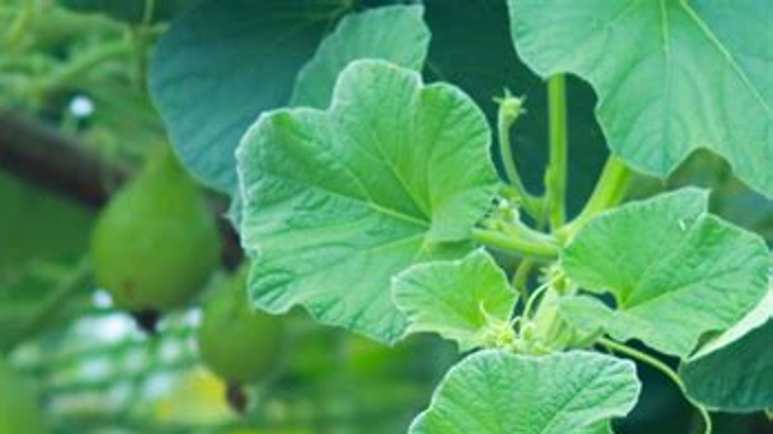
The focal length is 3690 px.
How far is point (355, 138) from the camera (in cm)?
154.6
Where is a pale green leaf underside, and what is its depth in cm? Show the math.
Location: (362, 193)
Edge pixels: (258, 304), (459, 91)
Span in pixels = √((459 − 258)² + (304 − 91)²) = 293 px
Actual span ≈ 12.3 cm
Distance = focal length × actual span ÷ span in pixels = 3690 × 12.3 ÷ 293 = 154.9 cm
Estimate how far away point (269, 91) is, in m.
1.842
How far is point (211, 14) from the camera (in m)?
1.870
